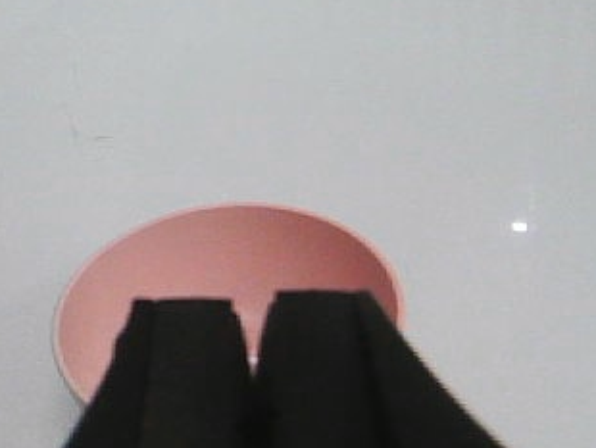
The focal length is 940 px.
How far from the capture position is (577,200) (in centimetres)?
52.6

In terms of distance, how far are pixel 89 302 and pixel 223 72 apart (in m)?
0.311

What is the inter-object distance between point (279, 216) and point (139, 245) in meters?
0.064

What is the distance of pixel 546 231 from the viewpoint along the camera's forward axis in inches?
19.86

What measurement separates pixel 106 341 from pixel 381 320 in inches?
11.60

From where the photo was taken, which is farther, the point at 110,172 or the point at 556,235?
the point at 110,172

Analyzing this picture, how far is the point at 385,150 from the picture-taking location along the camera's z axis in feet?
1.876

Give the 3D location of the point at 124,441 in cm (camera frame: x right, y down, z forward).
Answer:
(-1.6, 2.0, 9.2)

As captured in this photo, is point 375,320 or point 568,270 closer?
point 375,320

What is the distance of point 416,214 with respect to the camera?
51.9 centimetres

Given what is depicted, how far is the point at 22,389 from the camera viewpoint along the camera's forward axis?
42.4 cm

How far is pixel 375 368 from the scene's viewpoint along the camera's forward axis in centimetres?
10.4

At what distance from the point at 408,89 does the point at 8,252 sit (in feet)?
0.926

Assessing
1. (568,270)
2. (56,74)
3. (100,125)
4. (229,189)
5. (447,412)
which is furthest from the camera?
(56,74)

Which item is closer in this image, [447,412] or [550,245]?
[447,412]

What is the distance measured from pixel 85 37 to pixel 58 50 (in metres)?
0.028

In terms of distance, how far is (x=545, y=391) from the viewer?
416 millimetres

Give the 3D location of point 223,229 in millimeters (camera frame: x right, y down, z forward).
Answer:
(-33, 3, 429)

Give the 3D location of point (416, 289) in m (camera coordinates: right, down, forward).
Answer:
(0.057, 0.031, 0.469)

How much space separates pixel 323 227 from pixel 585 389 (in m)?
0.126

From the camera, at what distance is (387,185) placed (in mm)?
542

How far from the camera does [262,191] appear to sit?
0.543m

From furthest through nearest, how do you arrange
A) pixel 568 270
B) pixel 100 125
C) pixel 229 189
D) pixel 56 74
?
1. pixel 56 74
2. pixel 100 125
3. pixel 229 189
4. pixel 568 270
